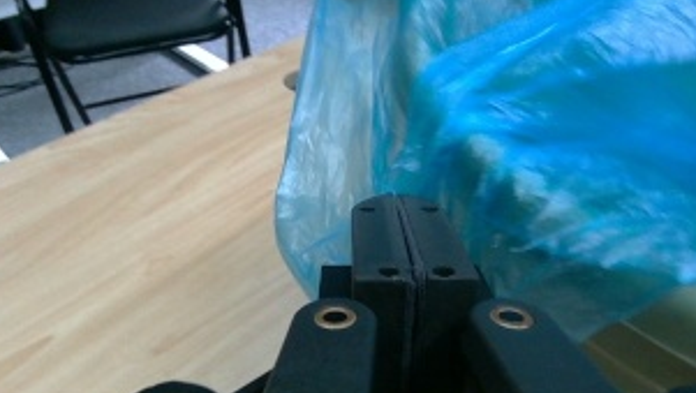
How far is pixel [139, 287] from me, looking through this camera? 31.8 cm
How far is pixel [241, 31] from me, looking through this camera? 115.1 cm
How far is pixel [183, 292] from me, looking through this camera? 31.6 cm
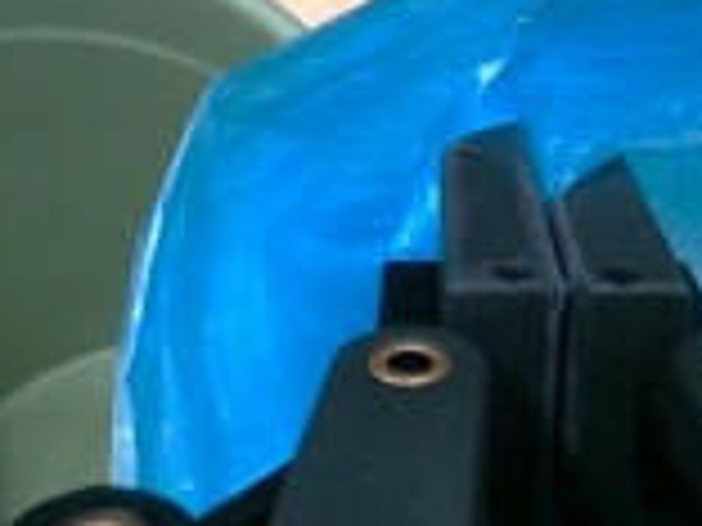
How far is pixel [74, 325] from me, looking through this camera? 33.3 cm
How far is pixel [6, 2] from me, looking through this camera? 26.9 cm
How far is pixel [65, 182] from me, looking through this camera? 30.1 cm
